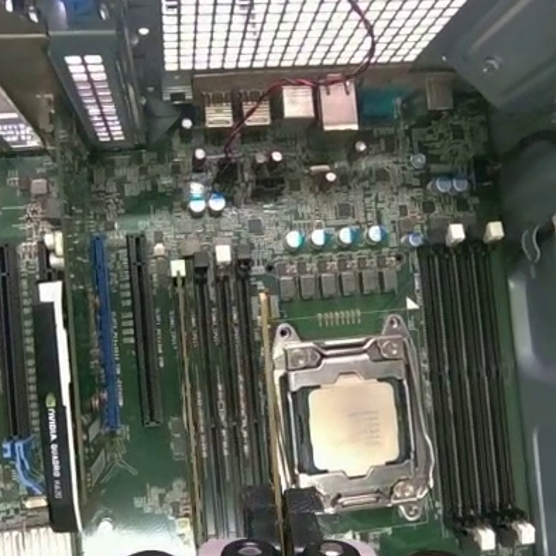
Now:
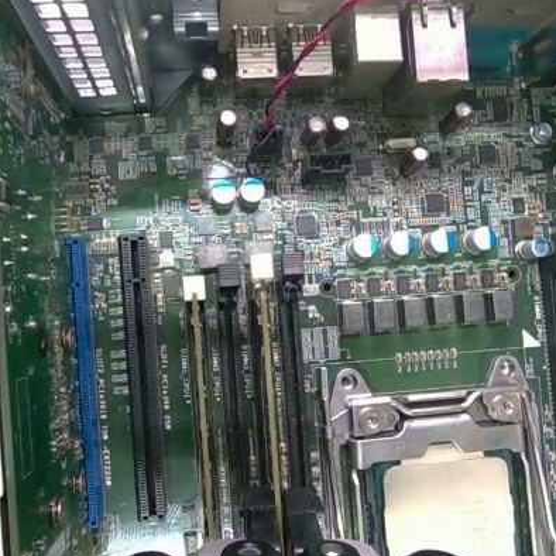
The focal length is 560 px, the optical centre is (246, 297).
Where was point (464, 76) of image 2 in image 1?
[355, 127]
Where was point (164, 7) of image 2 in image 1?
[156, 82]
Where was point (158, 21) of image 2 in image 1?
[152, 91]
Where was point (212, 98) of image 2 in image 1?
[189, 138]
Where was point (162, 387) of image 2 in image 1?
[157, 337]
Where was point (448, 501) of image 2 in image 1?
[352, 412]
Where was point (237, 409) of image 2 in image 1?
[208, 352]
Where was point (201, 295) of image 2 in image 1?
[182, 273]
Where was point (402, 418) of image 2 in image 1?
[321, 357]
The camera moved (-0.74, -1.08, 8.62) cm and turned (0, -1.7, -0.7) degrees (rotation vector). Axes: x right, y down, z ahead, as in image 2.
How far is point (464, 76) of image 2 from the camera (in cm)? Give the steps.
Same point in image 1: (355, 127)
Lens distortion: small
Without the rotation = (355, 127) rotated by (0, 1.7, 0.7) degrees = (374, 127)
Parallax in x = 374 - 464 = -90 px
Pixels from centre = 374 - 246 = 128 px
Depth = (focal length * move right - pixels from centre * move ahead) / parallax = (560 * (-0.74) - 128 * 8.62) / (-90) = (-414.4 - 1103.36) / (-90) = -1517.76 / (-90) = 16.9 cm
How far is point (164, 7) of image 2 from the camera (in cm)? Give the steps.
Same point in image 1: (156, 82)
Lens distortion: small
Without the rotation = (156, 82) rotated by (0, 1.7, 0.7) degrees = (176, 82)
Parallax in y = 82 - 7 = 75 px
Pixels from centre = 82 - 297 = -215 px
Depth = (focal length * move down - pixels from centre * move ahead) / parallax = (560 * (-1.08) - (-215) * 8.62) / 75 = (-604.8 - (-1853.3)) / 75 = 1248.5 / 75 = 16.6 cm
